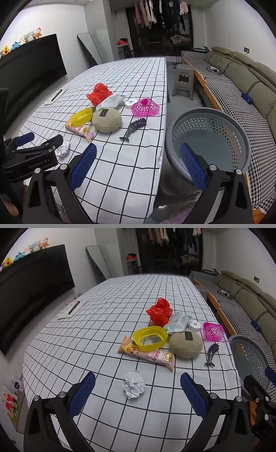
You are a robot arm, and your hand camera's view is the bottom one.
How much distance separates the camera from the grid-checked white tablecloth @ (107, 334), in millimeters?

300

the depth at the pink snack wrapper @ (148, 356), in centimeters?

20.8

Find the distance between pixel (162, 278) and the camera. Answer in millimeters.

744

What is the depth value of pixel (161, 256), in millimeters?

2553

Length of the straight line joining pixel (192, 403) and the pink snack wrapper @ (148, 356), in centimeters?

14.0

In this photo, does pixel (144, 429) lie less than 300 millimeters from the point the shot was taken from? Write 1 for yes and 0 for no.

1

